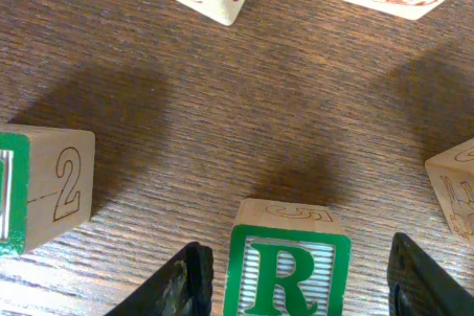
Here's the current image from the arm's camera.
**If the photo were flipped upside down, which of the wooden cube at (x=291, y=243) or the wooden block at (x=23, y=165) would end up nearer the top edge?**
The wooden cube.

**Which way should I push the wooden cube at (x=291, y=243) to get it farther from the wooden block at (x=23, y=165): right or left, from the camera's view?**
Right.

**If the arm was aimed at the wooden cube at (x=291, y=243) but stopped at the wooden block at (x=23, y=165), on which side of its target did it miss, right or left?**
Left.

